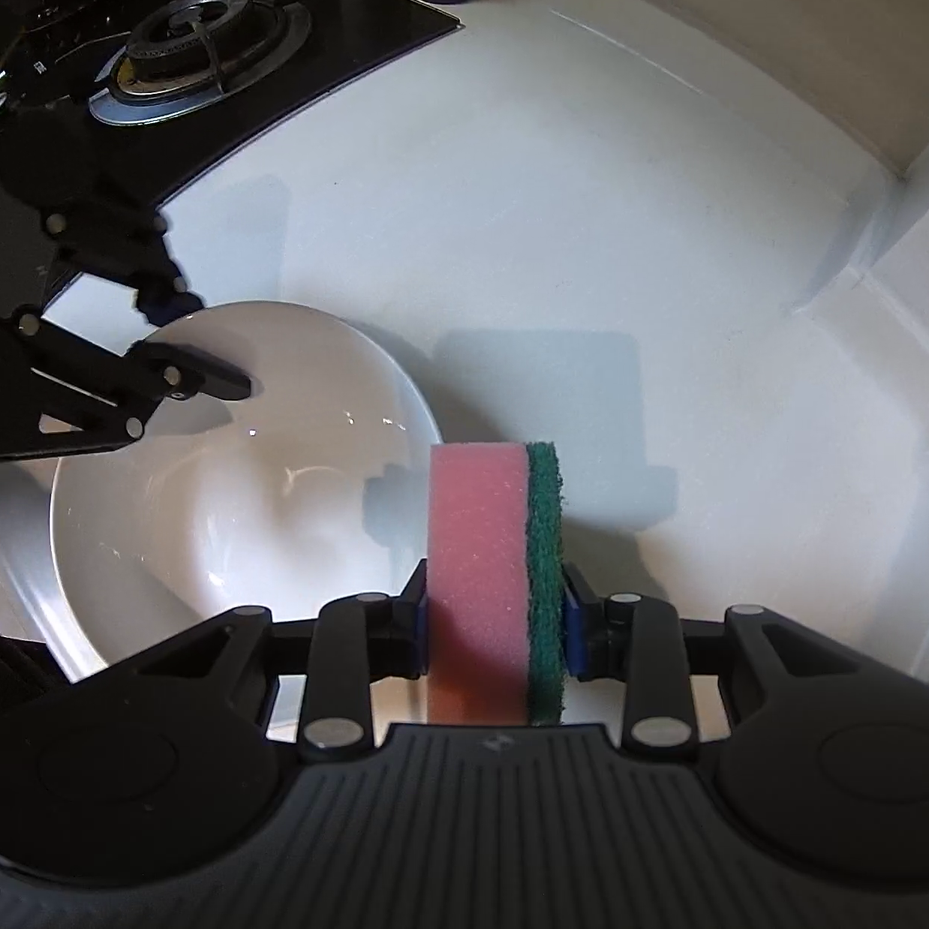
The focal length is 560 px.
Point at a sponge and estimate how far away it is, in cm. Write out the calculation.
Pixel: (495, 588)
Edge pixels: (427, 584), (560, 583)
Span in the image = √((560 - 427)² + (584 - 583)²) = 133 px
True span ≈ 2.8 cm
Depth = focal length × true span / span in the image = 560 × 2.8 / 133 = 11.8 cm
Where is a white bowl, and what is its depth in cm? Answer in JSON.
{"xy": [287, 500], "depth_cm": 23.8}
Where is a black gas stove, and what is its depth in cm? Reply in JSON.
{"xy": [178, 60], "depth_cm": 29.9}
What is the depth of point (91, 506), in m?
0.17
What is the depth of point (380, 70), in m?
0.35
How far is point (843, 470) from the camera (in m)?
0.29
